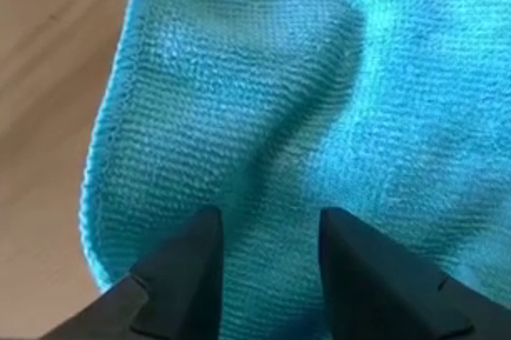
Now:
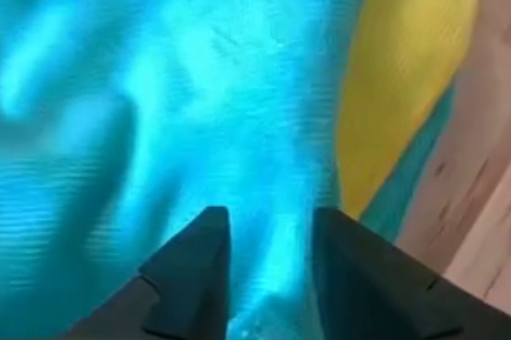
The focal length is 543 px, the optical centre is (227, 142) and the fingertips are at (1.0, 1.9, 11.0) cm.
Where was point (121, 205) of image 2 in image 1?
[332, 128]
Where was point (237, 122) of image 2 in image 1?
[503, 71]
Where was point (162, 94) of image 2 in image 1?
[404, 9]
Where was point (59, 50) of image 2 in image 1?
out of view
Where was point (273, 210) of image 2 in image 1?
out of view
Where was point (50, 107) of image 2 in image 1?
out of view
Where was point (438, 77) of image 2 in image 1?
out of view
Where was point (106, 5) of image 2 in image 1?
out of view
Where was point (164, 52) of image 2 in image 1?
out of view
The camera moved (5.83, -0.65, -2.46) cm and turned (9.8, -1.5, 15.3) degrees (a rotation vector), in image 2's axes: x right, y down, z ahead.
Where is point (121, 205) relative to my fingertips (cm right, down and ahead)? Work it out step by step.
In image 1: (332, 128)
Lens distortion: small
With the camera's turn undone = (332, 128) rotated by (-9.8, 1.5, -15.3) degrees = (352, 191)
Parallax in x = 352 − 121 = 231 px
Pixels from centre = 352 − 227 = 125 px
Depth = (focal length × move right − pixels from centre × move ahead) / parallax = (543 × 5.83 − 125 × (-2.46)) / 231 = (3165.69 − (-307.5)) / 231 = 3473.19 / 231 = 15.0 cm
Right of the camera = (x − centre x) × depth / focal length = (121 − 227) × 15.0 / 543 = -2.9 cm
Down from the camera = (y − centre y) × depth / focal length = (205 − 142) × 15.0 / 543 = 1.7 cm
From the fingertips = (right, down, depth) − fingertips = (-2.9, 1.7, 15.0) − (1.0, 1.9, 11.0) = (-3.9, -0.2, 4.0) cm
Would the fingertips close on that exact spot? no
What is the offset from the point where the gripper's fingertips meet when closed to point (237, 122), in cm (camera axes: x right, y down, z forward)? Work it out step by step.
In image 1: (503, 71)
Lens distortion: small
With the camera's turn undone = (503, 71) rotated by (-9.8, 1.5, -15.3) degrees = (499, 91)
Parallax in x = 499 − 237 = 262 px
Pixels from centre = 499 − 227 = 272 px
Depth = (focal length × move right − pixels from centre × move ahead) / parallax = (543 × 5.83 − 272 × (-2.46)) / 262 = (3165.69 − (-669.12)) / 262 = 3834.81 / 262 = 14.6 cm
Right of the camera = (x − centre x) × depth / focal length = (237 − 227) × 14.6 / 543 = 0.3 cm
Down from the camera = (y − centre y) × depth / focal length = (122 − 142) × 14.6 / 543 = -0.5 cm
From the fingertips = (right, down, depth) − fingertips = (0.3, -0.5, 14.6) − (1.0, 1.9, 11.0) = (-0.7, -2.4, 3.6) cm
Would the fingertips close on that exact spot? no
